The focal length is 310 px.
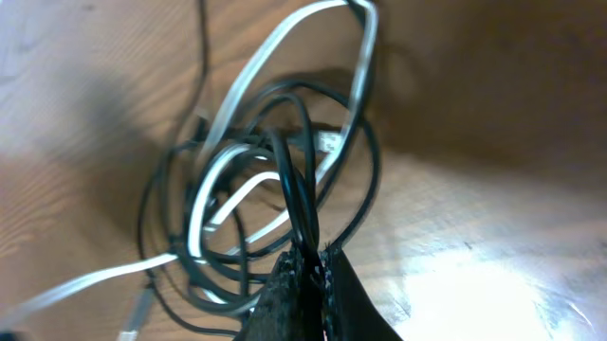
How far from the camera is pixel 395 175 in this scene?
16.9 centimetres

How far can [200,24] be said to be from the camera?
0.777 feet

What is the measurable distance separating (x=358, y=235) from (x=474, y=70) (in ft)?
0.347

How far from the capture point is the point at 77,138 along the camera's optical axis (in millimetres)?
345

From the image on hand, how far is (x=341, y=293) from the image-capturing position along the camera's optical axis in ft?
0.214

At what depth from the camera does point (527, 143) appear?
0.138 metres

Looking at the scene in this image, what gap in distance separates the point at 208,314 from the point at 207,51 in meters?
0.211

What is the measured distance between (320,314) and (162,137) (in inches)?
9.66

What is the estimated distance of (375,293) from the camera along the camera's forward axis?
0.178 meters

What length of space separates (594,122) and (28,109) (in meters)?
0.564

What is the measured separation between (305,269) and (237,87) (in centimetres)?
17.0

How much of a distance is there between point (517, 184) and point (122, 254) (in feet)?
1.110

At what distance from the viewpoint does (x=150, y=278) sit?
0.290 metres

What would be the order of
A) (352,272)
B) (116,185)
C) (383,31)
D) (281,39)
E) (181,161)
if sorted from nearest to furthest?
1. (352,272)
2. (383,31)
3. (281,39)
4. (181,161)
5. (116,185)

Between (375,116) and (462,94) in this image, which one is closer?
(462,94)

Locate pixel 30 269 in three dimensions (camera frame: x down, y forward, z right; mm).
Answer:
(143, 435, -385)

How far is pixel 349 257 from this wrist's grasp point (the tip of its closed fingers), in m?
0.097

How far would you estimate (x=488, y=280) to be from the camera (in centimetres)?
14.8

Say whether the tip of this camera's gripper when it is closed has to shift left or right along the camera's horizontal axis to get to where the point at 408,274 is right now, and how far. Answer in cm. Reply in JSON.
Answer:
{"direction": "right", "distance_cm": 5.9}

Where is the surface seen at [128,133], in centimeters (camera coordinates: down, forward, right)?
(-3.5, 29.4, -16.5)

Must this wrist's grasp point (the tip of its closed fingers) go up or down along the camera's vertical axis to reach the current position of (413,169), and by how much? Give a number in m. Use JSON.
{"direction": "up", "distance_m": 0.035}

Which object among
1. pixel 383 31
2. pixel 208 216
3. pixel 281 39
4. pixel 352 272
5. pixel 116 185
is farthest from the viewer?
pixel 116 185

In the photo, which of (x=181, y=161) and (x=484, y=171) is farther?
(x=181, y=161)

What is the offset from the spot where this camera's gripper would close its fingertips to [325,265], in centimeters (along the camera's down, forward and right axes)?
(-0.9, -1.4, 0.7)

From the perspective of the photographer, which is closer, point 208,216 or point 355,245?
point 355,245

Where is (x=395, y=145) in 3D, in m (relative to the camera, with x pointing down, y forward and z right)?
(-0.013, 0.168, 0.052)

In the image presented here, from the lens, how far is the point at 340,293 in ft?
0.214
